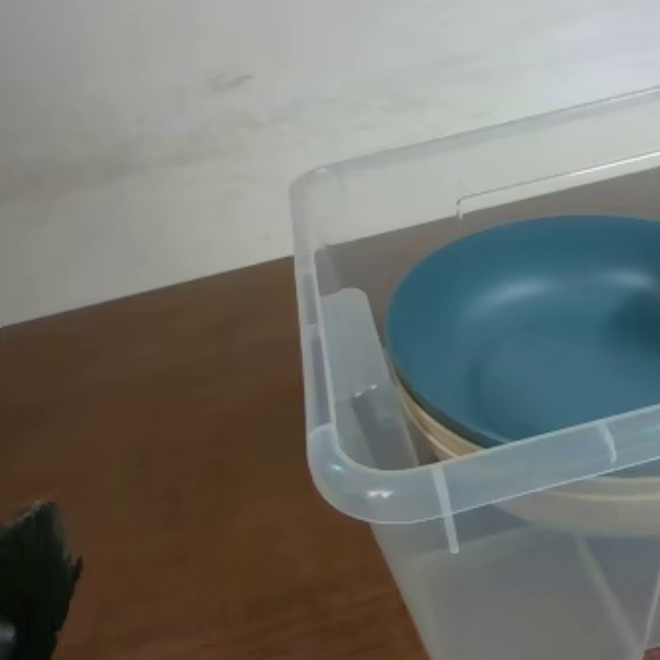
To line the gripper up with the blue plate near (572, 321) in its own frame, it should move 11.0 cm to the right and 10.1 cm down.
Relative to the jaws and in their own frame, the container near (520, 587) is 4.6 cm to the right, 10.6 cm down and 7.9 cm forward.
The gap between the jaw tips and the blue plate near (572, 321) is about 30.3 cm.
